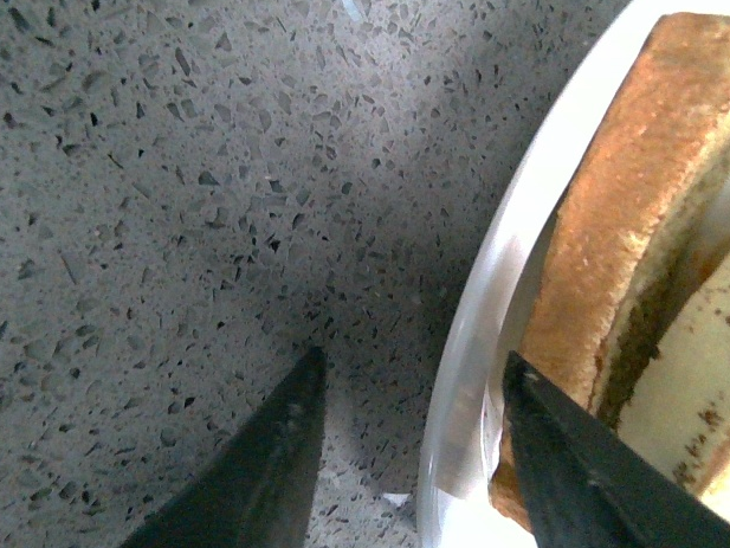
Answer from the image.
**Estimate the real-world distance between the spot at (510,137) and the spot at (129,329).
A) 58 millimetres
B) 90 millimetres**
B)

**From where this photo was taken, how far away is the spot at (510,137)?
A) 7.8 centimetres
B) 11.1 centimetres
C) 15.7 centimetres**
B)

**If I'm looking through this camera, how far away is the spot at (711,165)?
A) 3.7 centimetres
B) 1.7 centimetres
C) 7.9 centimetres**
C)

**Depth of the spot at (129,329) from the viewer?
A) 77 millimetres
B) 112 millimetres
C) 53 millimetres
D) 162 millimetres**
A)

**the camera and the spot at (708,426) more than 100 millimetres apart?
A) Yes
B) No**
B)

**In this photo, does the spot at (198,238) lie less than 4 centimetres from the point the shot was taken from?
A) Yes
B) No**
B)

